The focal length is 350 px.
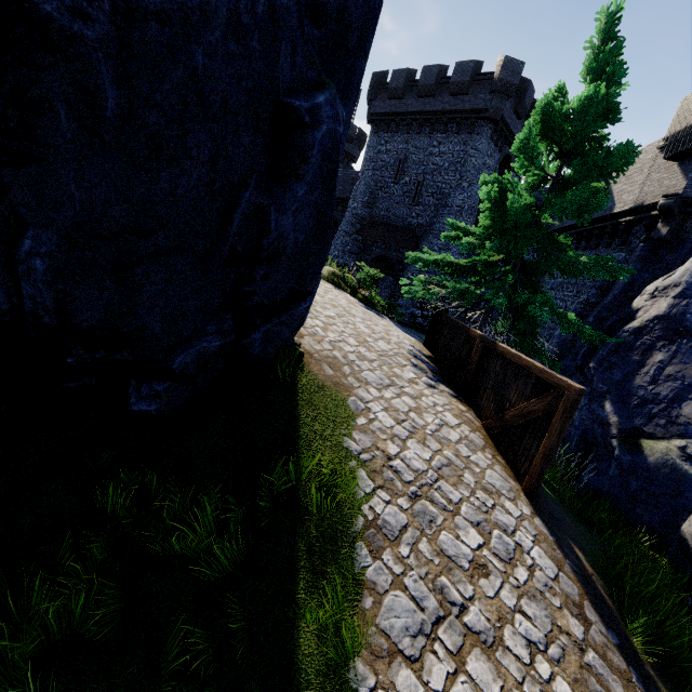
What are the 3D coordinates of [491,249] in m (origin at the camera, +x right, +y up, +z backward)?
(3.63, 2.42, -8.64)

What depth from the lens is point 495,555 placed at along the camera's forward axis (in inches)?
170

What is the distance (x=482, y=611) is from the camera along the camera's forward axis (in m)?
3.71

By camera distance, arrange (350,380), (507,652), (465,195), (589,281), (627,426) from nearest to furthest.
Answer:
(507,652) → (350,380) → (627,426) → (589,281) → (465,195)

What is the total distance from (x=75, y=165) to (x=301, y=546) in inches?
155

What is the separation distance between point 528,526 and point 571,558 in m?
0.68

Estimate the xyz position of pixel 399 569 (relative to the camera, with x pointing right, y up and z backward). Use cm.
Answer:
(60, -250, -388)

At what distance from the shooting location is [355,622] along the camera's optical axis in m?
3.39

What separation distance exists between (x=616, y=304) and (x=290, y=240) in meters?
12.6

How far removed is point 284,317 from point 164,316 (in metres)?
1.59

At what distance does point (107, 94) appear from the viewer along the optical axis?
1.88 metres

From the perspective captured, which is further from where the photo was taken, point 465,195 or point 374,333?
point 465,195

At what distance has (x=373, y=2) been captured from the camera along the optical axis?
3449mm

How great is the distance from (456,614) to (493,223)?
8.61 metres

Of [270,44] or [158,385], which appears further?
[158,385]

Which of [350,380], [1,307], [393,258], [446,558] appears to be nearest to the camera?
[1,307]

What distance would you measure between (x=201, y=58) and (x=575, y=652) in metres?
6.18

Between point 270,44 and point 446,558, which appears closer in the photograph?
point 270,44

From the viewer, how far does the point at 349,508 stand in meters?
4.32

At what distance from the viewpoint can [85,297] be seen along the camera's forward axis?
2.64 m

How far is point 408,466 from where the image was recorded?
5152mm

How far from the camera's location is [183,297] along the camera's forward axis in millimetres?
3326

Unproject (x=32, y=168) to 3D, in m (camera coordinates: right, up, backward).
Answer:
(-1.75, 1.00, -1.94)
